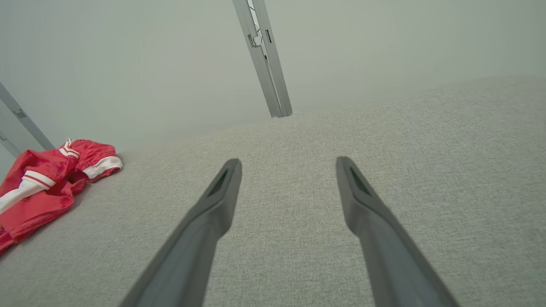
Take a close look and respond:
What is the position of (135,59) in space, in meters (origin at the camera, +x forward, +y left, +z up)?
(0.742, 0.432, 0.297)

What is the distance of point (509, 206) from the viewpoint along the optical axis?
7.54 inches

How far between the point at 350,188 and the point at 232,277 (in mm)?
175

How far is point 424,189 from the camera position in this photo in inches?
9.08

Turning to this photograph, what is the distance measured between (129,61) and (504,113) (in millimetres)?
919

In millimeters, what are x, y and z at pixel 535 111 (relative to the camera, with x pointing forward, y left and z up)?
(281, -338, 54)

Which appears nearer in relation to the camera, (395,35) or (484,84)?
(484,84)

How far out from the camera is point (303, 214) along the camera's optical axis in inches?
9.72

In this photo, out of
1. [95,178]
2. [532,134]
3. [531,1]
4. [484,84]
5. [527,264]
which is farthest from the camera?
[531,1]

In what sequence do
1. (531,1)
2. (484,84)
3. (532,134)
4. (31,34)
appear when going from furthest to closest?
(31,34)
(531,1)
(484,84)
(532,134)

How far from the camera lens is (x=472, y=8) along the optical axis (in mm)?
542

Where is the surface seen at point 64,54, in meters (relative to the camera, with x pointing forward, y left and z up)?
(0.764, 0.688, 0.325)

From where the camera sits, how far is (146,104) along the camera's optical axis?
2.725 ft

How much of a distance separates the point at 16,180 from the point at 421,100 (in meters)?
0.742

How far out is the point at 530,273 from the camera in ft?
0.500

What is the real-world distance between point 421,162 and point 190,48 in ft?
2.240

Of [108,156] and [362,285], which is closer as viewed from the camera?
[362,285]

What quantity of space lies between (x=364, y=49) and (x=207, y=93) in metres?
0.496

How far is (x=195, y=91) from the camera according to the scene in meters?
0.779

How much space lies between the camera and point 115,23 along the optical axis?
0.685m

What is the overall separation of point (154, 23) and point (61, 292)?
2.222 ft

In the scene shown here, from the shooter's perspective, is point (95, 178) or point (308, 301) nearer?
point (308, 301)

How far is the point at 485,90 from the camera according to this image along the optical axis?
1.166 feet
